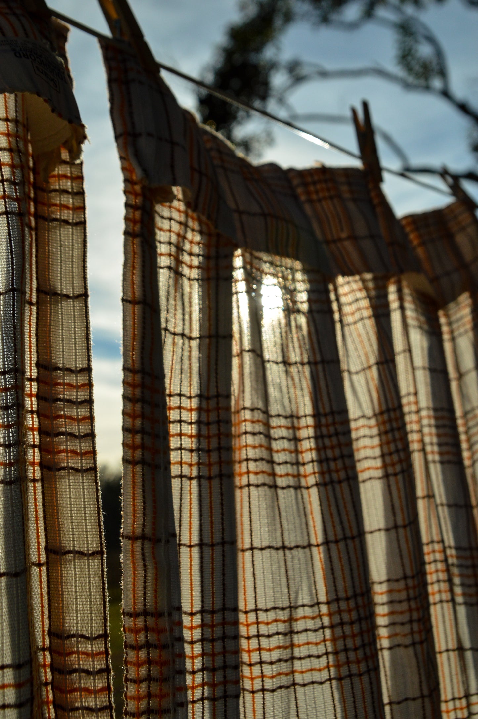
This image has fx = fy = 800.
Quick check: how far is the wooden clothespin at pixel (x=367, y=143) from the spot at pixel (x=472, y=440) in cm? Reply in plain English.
About 27.0cm apart.
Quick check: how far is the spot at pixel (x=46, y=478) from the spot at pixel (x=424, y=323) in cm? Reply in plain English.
About 37.1cm apart.
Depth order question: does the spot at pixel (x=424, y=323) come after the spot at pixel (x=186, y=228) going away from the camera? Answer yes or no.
Yes.
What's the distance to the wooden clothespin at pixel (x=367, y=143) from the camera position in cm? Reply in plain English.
Approximately 68.1cm.
